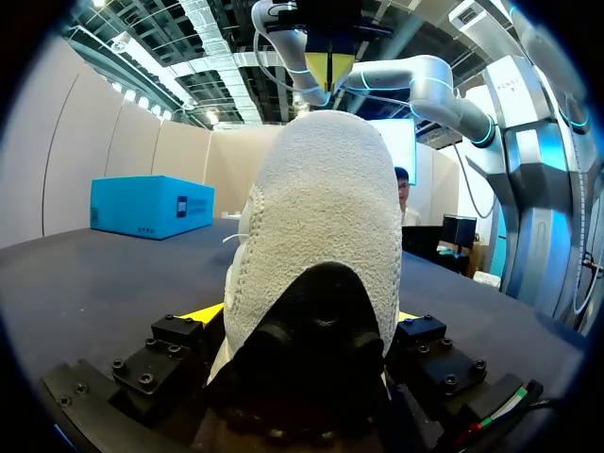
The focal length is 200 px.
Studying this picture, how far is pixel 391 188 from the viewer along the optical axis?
0.238 ft

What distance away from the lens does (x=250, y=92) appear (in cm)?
424.5

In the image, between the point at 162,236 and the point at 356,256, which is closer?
the point at 356,256

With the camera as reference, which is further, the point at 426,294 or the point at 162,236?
the point at 162,236

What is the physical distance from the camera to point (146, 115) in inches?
58.99

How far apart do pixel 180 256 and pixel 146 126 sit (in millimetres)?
2411

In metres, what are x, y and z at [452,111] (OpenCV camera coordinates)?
(0.384, -0.301, 0.323)

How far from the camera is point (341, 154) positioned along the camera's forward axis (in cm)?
7.2

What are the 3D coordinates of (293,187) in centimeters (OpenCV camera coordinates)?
(-0.2, -1.5, 6.9)

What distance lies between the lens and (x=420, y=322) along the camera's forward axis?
0.07 meters

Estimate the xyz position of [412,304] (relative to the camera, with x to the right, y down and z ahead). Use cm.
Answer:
(13.1, 8.5, 19.4)

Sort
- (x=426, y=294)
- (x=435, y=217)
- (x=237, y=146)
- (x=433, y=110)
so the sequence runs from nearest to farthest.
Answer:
(x=426, y=294)
(x=433, y=110)
(x=435, y=217)
(x=237, y=146)

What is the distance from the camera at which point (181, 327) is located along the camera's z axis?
61 millimetres

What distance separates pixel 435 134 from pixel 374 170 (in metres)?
4.83

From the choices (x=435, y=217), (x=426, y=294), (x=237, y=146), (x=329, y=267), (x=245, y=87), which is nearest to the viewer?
(x=329, y=267)

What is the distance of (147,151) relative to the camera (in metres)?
1.73

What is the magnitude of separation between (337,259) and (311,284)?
0.038 ft

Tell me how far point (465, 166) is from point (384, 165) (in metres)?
3.51

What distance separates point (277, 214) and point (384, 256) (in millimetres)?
39

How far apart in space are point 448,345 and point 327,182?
0.08 meters

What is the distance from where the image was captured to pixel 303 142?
7.4 centimetres

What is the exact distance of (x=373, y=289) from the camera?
0.06m

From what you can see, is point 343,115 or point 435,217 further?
point 435,217
